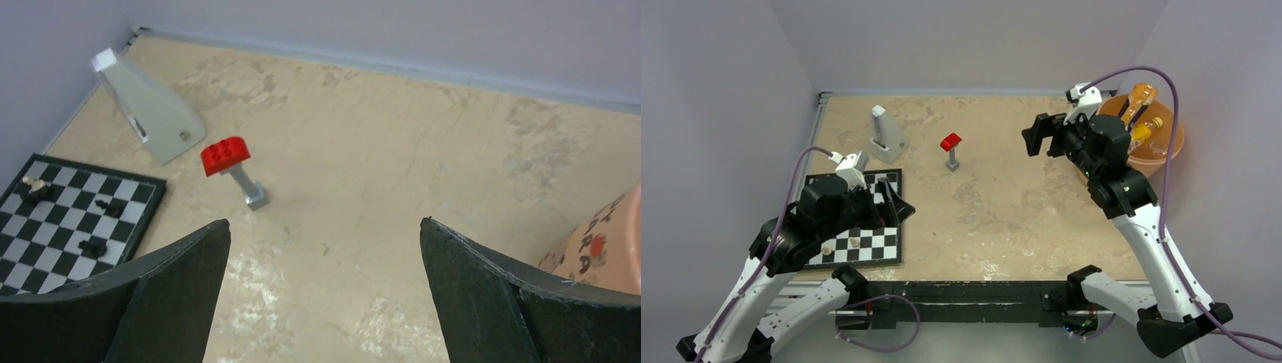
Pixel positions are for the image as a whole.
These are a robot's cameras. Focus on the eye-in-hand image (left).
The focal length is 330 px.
depth of the red-topped grey stand near (230, 162)
Tell me briefly.
421 millimetres from the camera.
Does reaching the red-topped grey stand near (230, 162) mean moving the hand left or right? Tell me briefly.
Left, judging by the image.
